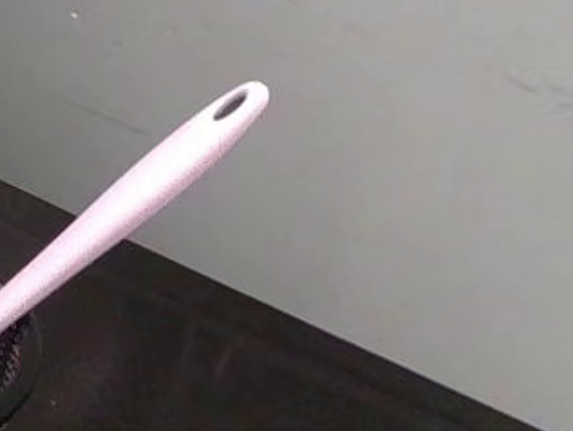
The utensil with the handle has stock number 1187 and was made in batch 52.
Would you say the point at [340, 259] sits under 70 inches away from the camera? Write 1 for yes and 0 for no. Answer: 1
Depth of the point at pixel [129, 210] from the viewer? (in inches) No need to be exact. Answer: 7 inches
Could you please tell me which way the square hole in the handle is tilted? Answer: The hole is oval, not square.
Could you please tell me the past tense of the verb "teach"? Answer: Taught
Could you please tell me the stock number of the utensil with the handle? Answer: The utensil's stock number is 1187.
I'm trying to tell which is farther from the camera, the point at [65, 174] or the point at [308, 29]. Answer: the point at [65, 174]
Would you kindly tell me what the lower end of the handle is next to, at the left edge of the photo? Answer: A dark, rounded object
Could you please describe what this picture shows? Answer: A pale pink handle with a hole near its tip slants up from the lower left, where part of a dark round object shows, against a dark surface and a plain grey area.
